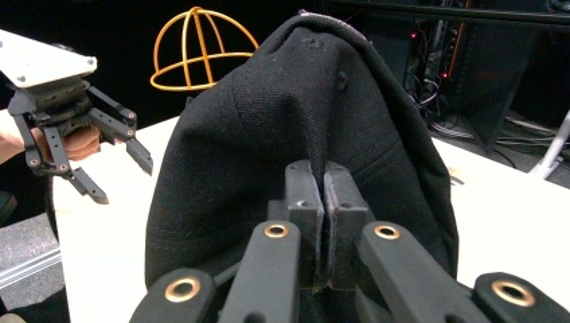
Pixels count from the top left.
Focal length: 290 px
Q1. What's the 3D distance pixel (170,245) to the cap at (303,106)?
a: 0.078 m b: 0.147 m
A1. a

Q2. Range to the cap at (303,106)?
a: 0.070 m b: 0.142 m c: 0.202 m d: 0.100 m
A2. d

Q3. I want to know how far pixel (335,158) is from the camera.
a: 0.235 m b: 0.127 m
A3. b

Q4. What is the true 3D distance from pixel (53,69) to pixel (550,105)?
a: 1.065 m b: 2.314 m
A4. b

Q5. Between pixel (53,69) and pixel (550,105), which is at greater depth?
a: pixel (550,105) b: pixel (53,69)
A5. a

Q6. How far from the camera would you say pixel (452,143) is?
a: 0.865 m b: 0.454 m c: 1.647 m d: 0.238 m
A6. c

